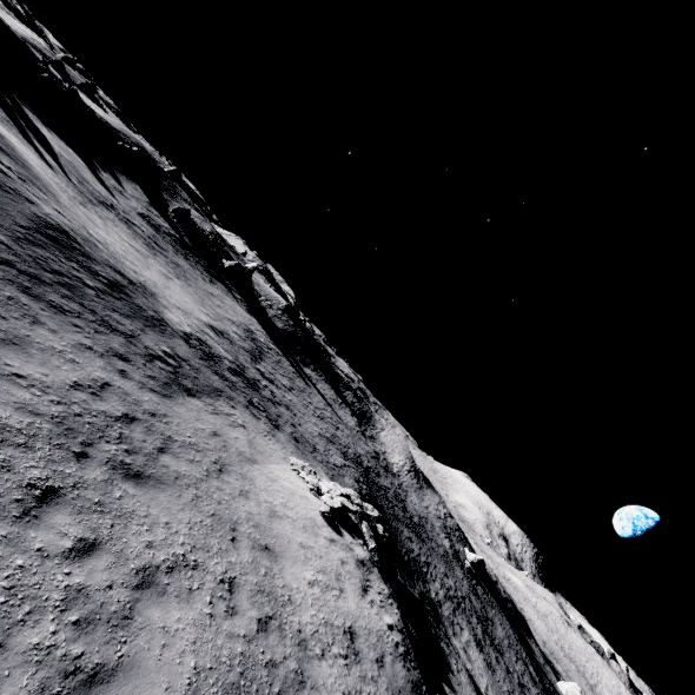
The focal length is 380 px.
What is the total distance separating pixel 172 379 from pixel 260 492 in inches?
202

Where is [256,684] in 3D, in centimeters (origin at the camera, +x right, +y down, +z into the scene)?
(-164, 602, 675)

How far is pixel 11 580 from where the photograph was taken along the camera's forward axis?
4.82 m

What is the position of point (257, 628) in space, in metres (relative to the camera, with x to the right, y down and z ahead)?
(-1.87, 5.80, 7.81)

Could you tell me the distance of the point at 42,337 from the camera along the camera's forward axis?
910 centimetres

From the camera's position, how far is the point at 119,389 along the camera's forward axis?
1028cm

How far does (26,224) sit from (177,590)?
40.1 feet

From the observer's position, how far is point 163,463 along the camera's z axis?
9478 mm

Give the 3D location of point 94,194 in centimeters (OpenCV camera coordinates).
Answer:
(-2038, -1226, 3031)

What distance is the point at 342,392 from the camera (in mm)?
70550

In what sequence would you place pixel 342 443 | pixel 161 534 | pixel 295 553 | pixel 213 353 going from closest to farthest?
pixel 161 534 → pixel 295 553 → pixel 213 353 → pixel 342 443

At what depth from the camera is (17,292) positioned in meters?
9.50

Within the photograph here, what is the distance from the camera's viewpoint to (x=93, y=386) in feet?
30.8

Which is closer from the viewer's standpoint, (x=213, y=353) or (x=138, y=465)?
(x=138, y=465)

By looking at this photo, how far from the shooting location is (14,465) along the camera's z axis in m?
6.05

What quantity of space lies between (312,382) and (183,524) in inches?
1946

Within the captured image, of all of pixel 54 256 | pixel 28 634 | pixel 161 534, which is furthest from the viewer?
pixel 54 256

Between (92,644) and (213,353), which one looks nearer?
(92,644)

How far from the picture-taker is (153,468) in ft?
29.7

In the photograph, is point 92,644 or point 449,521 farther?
point 449,521

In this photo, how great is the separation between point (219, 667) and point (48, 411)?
5.73 metres

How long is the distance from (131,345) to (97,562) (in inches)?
326

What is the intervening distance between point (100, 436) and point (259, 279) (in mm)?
70247
